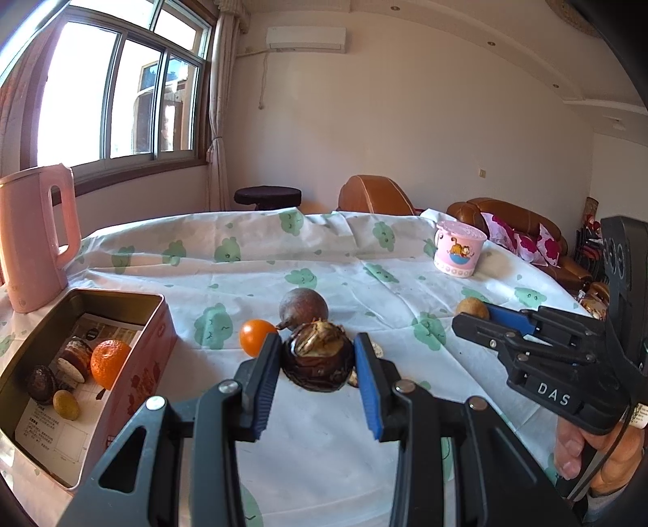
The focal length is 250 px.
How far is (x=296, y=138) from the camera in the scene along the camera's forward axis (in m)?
2.175

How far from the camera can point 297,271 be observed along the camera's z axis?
365 millimetres

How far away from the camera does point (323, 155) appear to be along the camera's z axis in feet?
7.365

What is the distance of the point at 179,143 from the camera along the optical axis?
1.655 m

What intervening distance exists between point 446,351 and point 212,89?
244.2 cm

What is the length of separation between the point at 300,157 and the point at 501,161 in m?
2.361

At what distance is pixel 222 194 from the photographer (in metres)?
2.142

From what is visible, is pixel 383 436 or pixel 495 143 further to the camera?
pixel 495 143

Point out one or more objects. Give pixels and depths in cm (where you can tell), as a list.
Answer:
- dark brown mangosteen (318, 357): 10.6 cm
- small yellow fruit (66, 404)
- red tin (134, 365): 13.4 cm
- pink kettle (33, 239)

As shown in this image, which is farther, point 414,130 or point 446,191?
point 446,191

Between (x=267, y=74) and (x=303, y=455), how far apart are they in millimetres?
2811

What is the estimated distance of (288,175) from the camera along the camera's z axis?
2.338m

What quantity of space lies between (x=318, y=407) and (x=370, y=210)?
1.239 meters

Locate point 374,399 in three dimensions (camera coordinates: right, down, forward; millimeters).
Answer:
(19, 40, 73)

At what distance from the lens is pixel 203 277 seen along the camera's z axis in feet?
1.062

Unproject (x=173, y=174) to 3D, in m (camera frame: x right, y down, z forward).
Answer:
(-1.090, -0.785, 1.537)

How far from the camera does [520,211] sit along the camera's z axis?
2.086 meters
